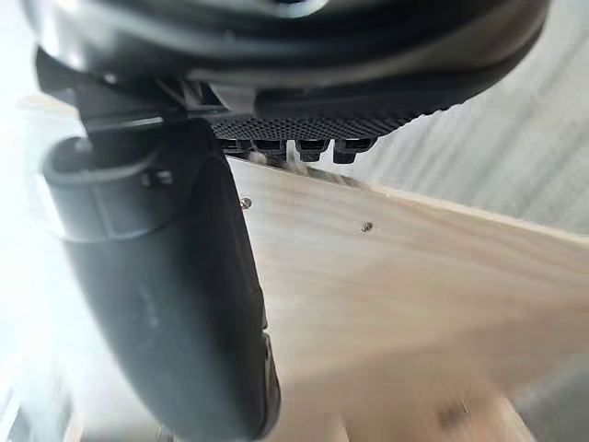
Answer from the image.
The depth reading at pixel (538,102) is 0.65 m.
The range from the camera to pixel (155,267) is 0.05 m.
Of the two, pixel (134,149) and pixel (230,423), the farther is pixel (230,423).
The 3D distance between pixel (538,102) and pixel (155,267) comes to 0.89 m.
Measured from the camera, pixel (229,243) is 0.07 m away.
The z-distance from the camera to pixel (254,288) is 0.08 m.
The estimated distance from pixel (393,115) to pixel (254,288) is 0.06 m.
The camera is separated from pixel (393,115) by 0.07 m.
